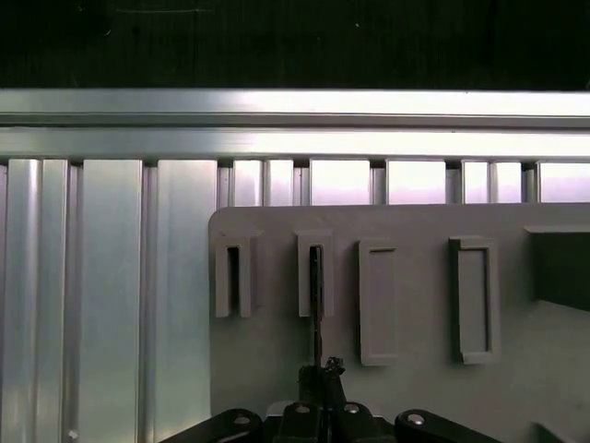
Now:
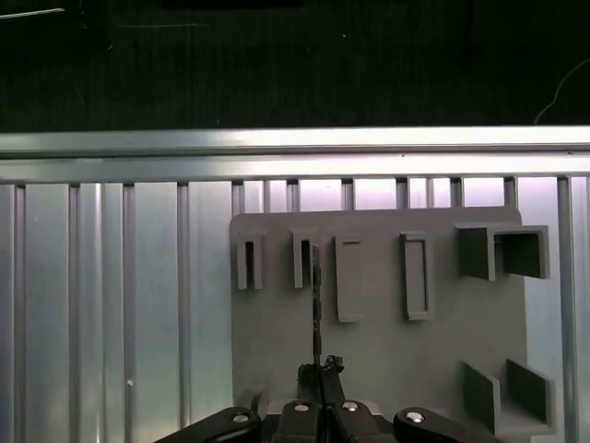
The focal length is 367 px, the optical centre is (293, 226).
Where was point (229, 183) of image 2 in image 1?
[213, 163]
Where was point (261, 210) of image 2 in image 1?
[257, 203]
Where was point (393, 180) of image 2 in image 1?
[441, 164]
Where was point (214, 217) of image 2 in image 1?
[191, 210]
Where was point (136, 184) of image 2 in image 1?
[87, 161]
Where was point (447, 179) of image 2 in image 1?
[517, 164]
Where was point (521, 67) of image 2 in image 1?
[548, 62]
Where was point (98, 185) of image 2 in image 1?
[34, 163]
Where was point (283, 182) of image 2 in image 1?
[289, 163]
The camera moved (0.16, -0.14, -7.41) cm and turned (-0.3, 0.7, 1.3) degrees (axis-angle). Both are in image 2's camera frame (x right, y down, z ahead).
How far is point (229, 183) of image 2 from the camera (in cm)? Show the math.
In image 1: (213, 163)
Lens distortion: small
Corrected for the turn = (213, 163) rotated by (0.3, -0.7, -1.3) degrees = (207, 163)
Disparity in x = 207 - 229 = -22 px
Pixels from centre = 207 - 293 = -86 px
Depth = (focal length * move right - pixels from centre * move ahead) / disparity = (367 * 0.16 - (-86) * (-7.41)) / (-22) = (58.72 - 637.26) / (-22) = -578.54 / (-22) = 26.3 cm
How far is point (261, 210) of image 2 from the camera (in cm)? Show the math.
In image 1: (257, 203)
Lens distortion: small
Corrected for the turn = (257, 203) rotated by (0.3, -0.7, -1.3) degrees = (252, 202)
Disparity in x = 252 - 261 = -9 px, too small to triangulate
Depth by eye ~ 26.2 cm
